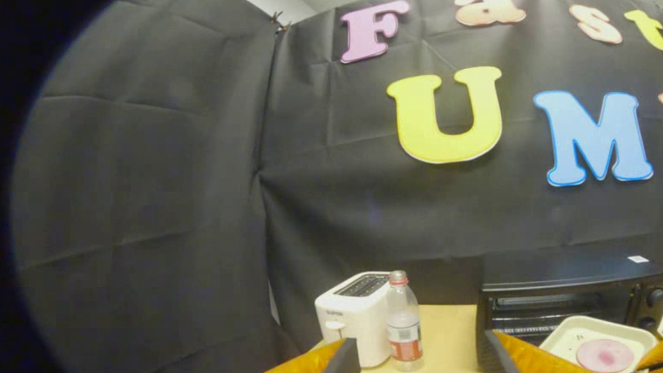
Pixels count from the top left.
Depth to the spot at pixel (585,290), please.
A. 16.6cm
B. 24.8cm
B

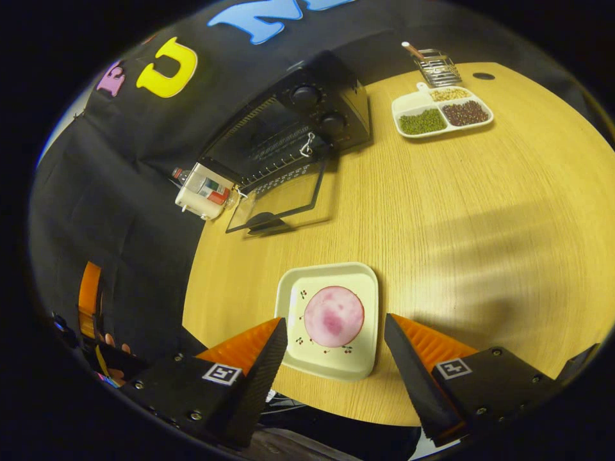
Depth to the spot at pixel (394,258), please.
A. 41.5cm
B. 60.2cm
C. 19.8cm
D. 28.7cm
C

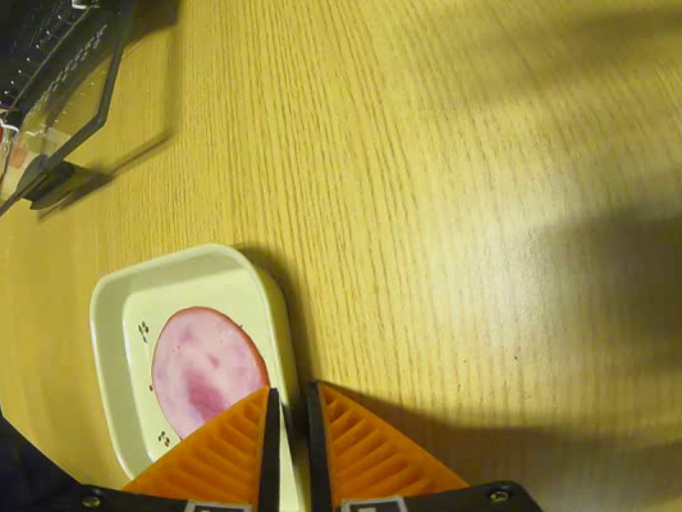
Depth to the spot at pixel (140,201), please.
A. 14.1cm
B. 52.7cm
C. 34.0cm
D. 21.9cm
D

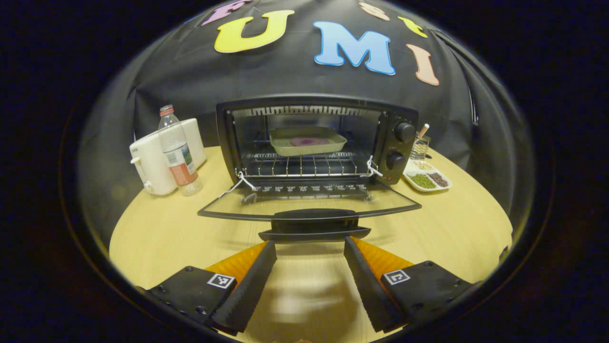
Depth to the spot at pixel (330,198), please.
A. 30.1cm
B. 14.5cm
A

